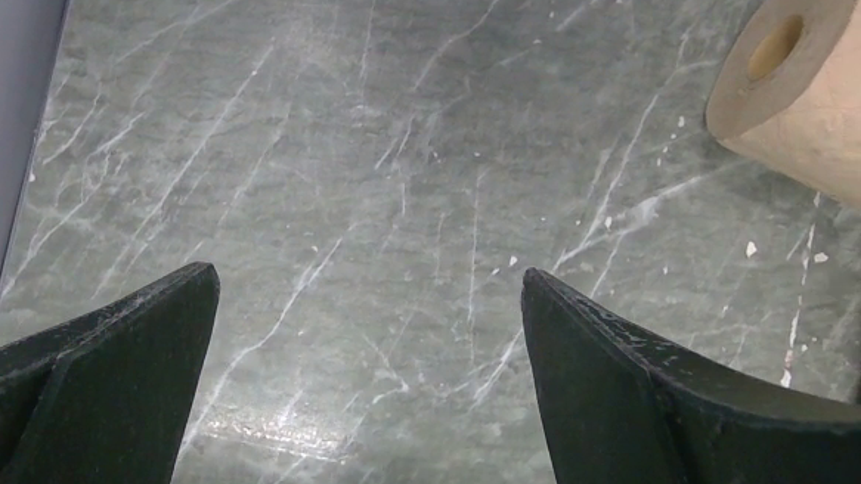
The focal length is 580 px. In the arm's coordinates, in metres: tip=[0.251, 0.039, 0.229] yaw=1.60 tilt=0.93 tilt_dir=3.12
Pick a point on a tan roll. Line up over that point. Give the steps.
Tan roll: at (798, 80)
Going straight down, the gripper lands at: (376, 260)
Offset right in the image ≈ 0.216 m
Offset up in the image ≈ 0.094 m
Image right, in the arm's axes = (cos(yaw), sin(yaw)) = (cos(1.60), sin(1.60)) = (-0.029, 1.000)
Image up, in the arm's axes = (-sin(yaw), cos(yaw)) = (-1.000, -0.029)
Move = offset right * image right + offset up * image up = 0.216 * (-0.029, 1.000) + 0.094 * (-1.000, -0.029) = (-0.100, 0.213) m
Target = tip + move = (0.251, 0.039) + (-0.100, 0.213) = (0.151, 0.252) m
Distance to move = sqrt((-0.100)^2 + 0.213^2) = 0.235 m
Lined up before moving (within 0.02 m)? 0.235 >= 0.02, so no
